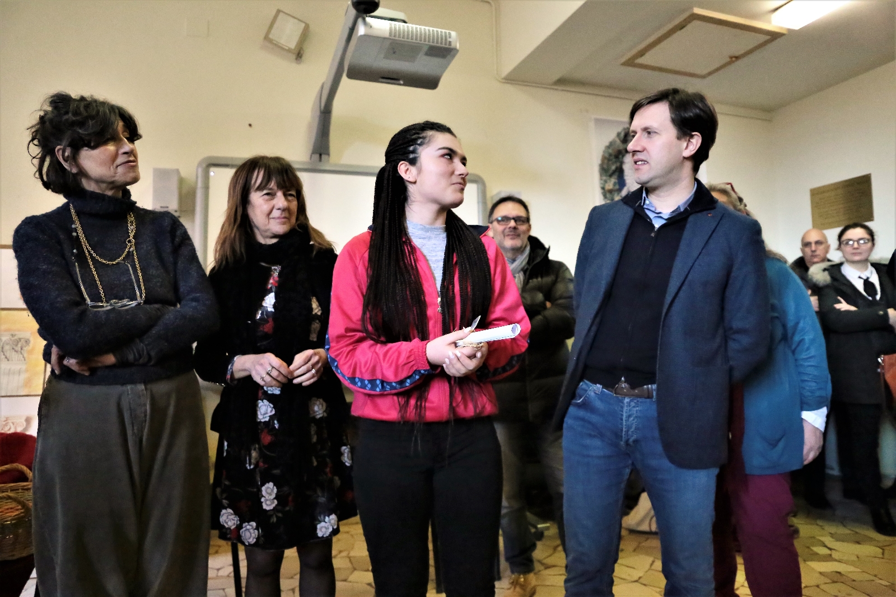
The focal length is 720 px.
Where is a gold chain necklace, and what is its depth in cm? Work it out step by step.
Position in the image: (120, 259)
Edges: (70, 202), (141, 302)
Apparent size = sqrt((141 - 70)^2 + (302 - 202)^2) = 123 px
True size ≈ 33.6 cm
Depth = focal length * true size / apparent size = 720 * 33.6 / 123 = 196.7 cm
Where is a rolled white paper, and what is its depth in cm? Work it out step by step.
Position in the image: (491, 335)
Edges: (455, 343), (519, 328)
Apparent size = sqrt((519 - 455)^2 + (343 - 328)^2) = 66 px
True size ≈ 14.3 cm
Depth = focal length * true size / apparent size = 720 * 14.3 / 66 = 156.0 cm
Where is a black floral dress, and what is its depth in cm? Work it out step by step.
Position in the image: (283, 446)
Edges: (280, 266), (280, 548)
Apparent size = 548 - 266 = 282 px
True size ≈ 81.3 cm
Depth = focal length * true size / apparent size = 720 * 81.3 / 282 = 207.6 cm
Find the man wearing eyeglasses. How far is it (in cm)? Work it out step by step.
Position in the image: (810, 259)
Edges: (813, 228), (817, 459)
Apparent size = sqrt((817 - 813)^2 + (459 - 228)^2) = 231 px
True size ≈ 130.8 cm
Depth = focal length * true size / apparent size = 720 * 130.8 / 231 = 407.7 cm
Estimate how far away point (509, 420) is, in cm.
291.2
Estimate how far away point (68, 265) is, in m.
1.860
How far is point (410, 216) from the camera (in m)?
1.890
